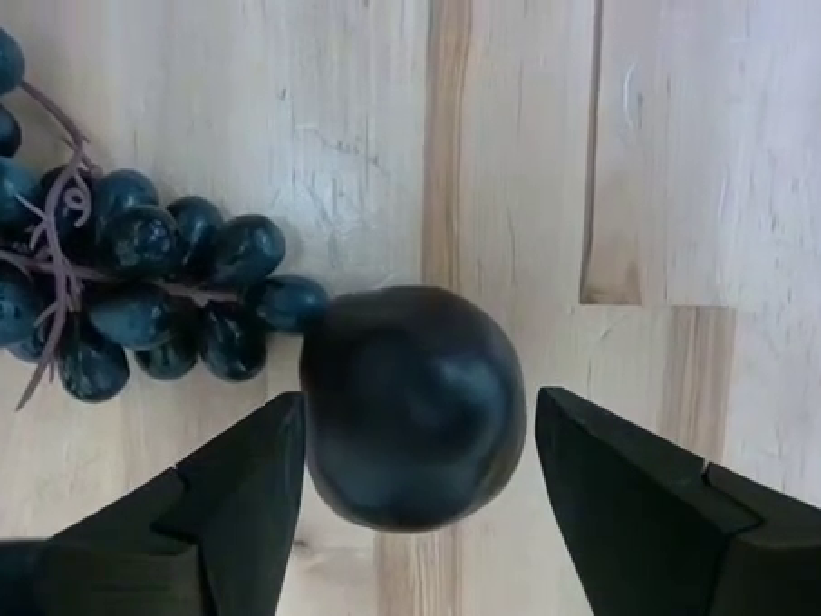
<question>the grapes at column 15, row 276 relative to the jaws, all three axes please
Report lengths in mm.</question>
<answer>Left: 92mm, up: 19mm, forward: 31mm</answer>
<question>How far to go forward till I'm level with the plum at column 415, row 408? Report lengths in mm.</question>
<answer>9mm</answer>
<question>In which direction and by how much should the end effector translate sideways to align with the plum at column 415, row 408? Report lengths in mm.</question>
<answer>Left: 3mm</answer>
